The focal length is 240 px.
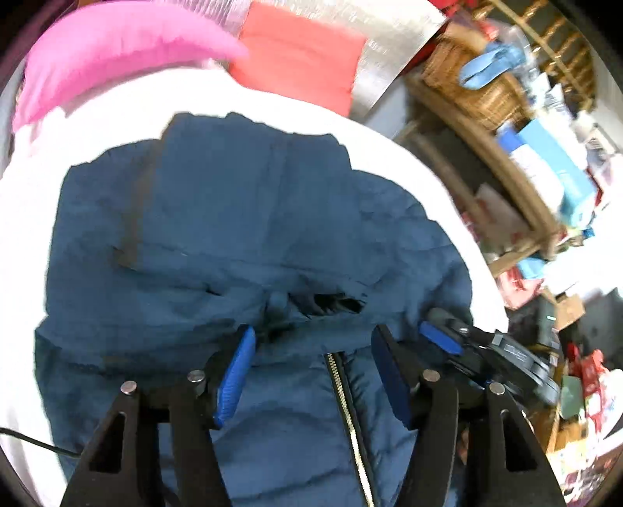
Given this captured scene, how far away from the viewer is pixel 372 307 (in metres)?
0.213

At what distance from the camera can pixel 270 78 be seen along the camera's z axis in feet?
1.535

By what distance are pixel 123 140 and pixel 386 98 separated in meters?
0.986

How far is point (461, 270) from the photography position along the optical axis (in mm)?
284

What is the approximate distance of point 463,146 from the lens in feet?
2.509

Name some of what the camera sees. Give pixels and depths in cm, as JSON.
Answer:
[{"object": "shelves", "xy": [498, 159], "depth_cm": 45.0}]

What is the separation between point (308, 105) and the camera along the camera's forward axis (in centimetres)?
50.1

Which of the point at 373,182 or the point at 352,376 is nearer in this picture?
the point at 352,376

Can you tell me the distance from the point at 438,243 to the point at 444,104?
613 mm

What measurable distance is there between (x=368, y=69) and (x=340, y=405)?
99.1 cm

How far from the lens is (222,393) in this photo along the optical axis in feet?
0.215

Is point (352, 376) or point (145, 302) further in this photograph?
point (352, 376)

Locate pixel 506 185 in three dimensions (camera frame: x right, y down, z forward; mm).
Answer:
(535, -223, 463)

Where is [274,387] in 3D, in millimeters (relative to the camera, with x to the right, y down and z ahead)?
(-25, 83, 150)

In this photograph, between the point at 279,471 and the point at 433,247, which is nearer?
the point at 279,471

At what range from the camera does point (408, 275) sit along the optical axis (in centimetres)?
25.4

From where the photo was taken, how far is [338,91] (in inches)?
22.60

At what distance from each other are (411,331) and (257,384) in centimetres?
16.3
